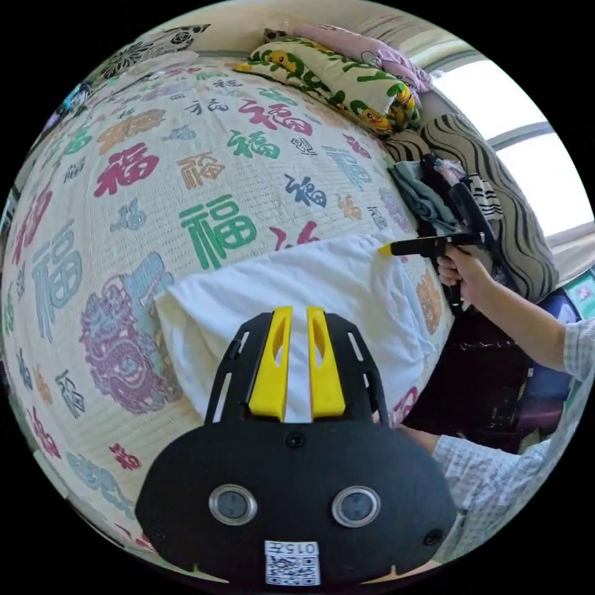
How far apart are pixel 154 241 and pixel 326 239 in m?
0.22

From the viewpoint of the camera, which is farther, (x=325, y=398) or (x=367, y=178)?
(x=367, y=178)

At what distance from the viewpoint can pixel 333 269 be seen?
228 millimetres

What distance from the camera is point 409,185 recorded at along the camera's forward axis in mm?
414

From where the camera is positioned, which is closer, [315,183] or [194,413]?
[194,413]

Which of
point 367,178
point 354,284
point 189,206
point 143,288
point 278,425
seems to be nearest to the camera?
point 278,425

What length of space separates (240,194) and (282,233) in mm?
79

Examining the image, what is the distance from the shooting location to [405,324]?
0.26m

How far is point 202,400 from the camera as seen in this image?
0.14 meters

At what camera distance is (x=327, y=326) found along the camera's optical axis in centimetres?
10.0

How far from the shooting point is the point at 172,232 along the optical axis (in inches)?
6.10

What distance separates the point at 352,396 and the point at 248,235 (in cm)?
19.3

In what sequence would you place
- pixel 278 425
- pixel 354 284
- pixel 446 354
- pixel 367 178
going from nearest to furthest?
pixel 278 425
pixel 354 284
pixel 367 178
pixel 446 354

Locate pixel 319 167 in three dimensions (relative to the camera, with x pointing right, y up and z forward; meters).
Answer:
(0.039, 0.262, 0.273)

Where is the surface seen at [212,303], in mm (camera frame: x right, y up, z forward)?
(-86, 0, 160)

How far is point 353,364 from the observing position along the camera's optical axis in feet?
0.25

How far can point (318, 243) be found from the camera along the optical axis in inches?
8.79

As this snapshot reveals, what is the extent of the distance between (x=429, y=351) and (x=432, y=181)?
53.6cm

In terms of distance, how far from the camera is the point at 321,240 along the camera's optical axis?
0.745ft

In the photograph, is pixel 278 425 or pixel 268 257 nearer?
pixel 278 425

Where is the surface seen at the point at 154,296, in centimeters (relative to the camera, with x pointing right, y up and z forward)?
(-14.7, 0.7, 14.0)

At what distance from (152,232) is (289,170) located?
0.732ft

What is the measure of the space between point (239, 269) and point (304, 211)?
0.440ft
